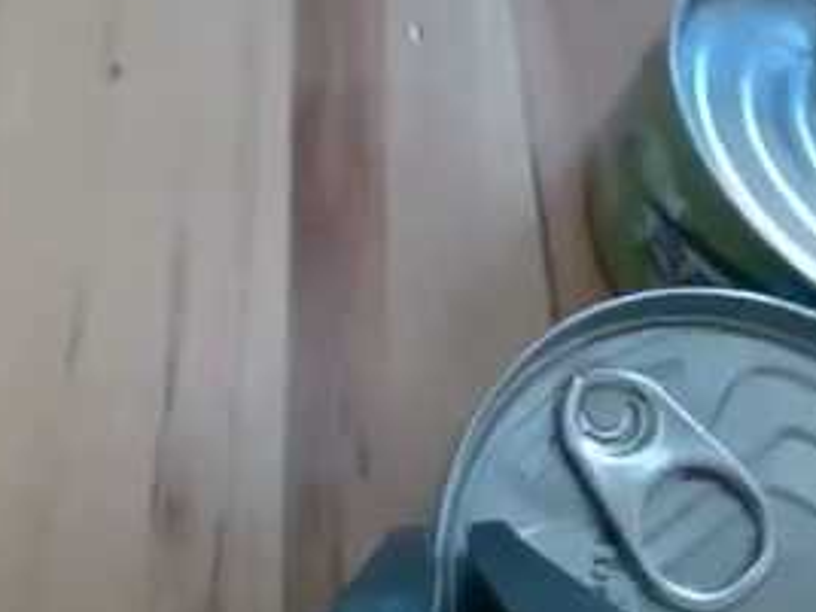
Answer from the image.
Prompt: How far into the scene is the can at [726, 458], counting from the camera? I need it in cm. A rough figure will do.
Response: Roughly 12 cm from the viewpoint.

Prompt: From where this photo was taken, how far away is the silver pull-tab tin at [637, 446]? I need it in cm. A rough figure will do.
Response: Somewhere near 12 cm.

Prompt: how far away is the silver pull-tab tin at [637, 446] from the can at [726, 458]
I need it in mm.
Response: The distance is about 11 mm.

